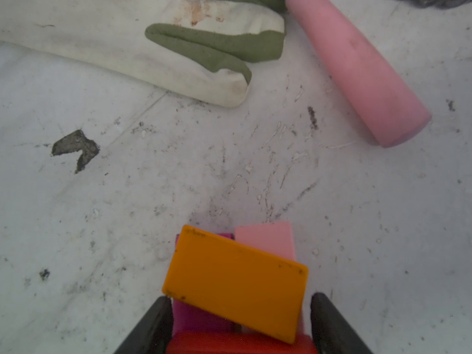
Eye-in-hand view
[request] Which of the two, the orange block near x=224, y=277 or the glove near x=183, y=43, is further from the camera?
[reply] Ranking the orange block near x=224, y=277 and the glove near x=183, y=43 by depth, the farther comes out as the glove.
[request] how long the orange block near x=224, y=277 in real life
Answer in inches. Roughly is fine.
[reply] In the real world, the longest dimension of the orange block near x=224, y=277 is about 2 in.
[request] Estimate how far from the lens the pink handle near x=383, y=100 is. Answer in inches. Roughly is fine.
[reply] In this image, the depth of the pink handle near x=383, y=100 is roughly 4 in.
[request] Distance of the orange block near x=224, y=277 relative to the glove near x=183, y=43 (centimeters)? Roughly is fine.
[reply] The distance from the glove near x=183, y=43 to the orange block near x=224, y=277 is 14 cm.
